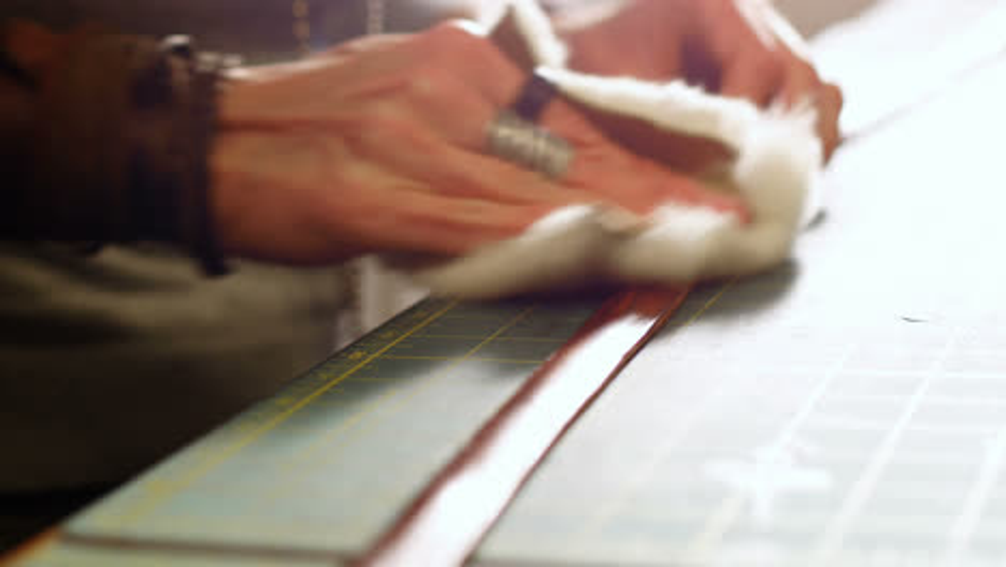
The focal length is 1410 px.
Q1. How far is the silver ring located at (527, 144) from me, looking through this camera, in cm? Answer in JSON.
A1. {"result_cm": 36.5}

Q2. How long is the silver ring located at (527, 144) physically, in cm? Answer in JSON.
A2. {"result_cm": 2.3}

